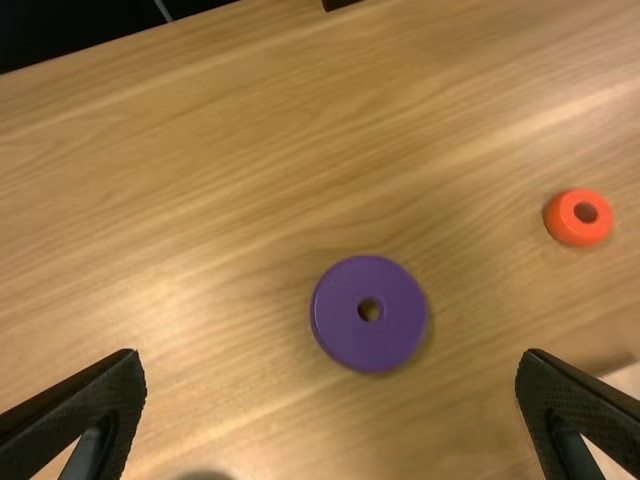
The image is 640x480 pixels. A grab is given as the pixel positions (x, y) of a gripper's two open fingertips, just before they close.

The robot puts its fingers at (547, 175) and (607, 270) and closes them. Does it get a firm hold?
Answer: Yes

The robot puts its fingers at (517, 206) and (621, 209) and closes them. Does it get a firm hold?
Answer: Yes

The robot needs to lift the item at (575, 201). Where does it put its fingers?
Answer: [[542, 188], [603, 258]]

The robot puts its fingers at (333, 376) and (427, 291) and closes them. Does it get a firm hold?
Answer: Yes

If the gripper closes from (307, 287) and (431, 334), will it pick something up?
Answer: Yes

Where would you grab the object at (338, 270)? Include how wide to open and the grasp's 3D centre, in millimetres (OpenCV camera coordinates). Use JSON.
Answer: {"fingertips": [[311, 278], [423, 353]], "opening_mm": 90, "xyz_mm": [29, 52, 266]}

